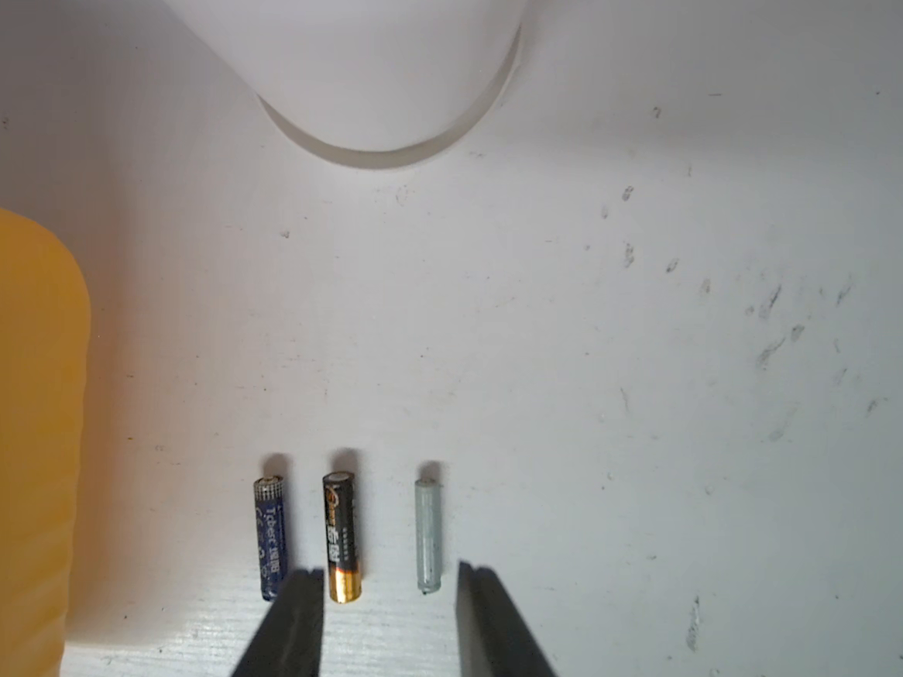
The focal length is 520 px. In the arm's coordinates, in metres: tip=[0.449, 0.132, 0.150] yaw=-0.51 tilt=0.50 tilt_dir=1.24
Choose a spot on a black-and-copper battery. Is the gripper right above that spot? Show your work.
Black-and-copper battery: at (339, 497)
Spot straight below the gripper: (415, 432)
Error right in the image ≈ -0.032 m
Error up in the image ≈ -0.025 m
Image right, in the arm's axes = (cos(yaw), sin(yaw)) = (cos(-0.51), sin(-0.51)) = (0.873, -0.488)
Image up, in the arm's axes = (-sin(yaw), cos(yaw)) = (0.488, 0.873)
Move = error right × image right + error up × image up = -0.032 × (0.873, -0.488) + (-0.025) × (0.488, 0.873) = (-0.040, -0.006) m
New position = tip + move = (0.449, 0.132) + (-0.040, -0.006) = (0.409, 0.126) m
Length of the move = √((-0.040)² + (-0.006)²) = 0.040 m
Lined up (within 0.02 m)? 0.040 ≥ 0.02, so no
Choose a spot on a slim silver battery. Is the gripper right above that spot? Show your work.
Slim silver battery: at (427, 490)
Spot straight below the gripper: (415, 432)
Error right in the image ≈ 0.006 m
Error up in the image ≈ -0.022 m
Image right, in the arm's axes = (cos(yaw), sin(yaw)) = (cos(-0.51), sin(-0.51)) = (0.873, -0.488)
Image up, in the arm's axes = (-sin(yaw), cos(yaw)) = (0.488, 0.873)
Move = error right × image right + error up × image up = 0.006 × (0.873, -0.488) + (-0.022) × (0.488, 0.873) = (-0.005, -0.022) m
New position = tip + move = (0.449, 0.132) + (-0.005, -0.022) = (0.444, 0.110) m
Length of the move = √((-0.005)² + (-0.022)²) = 0.023 m
Lined up (within 0.02 m)? 0.023 ≥ 0.02, so no
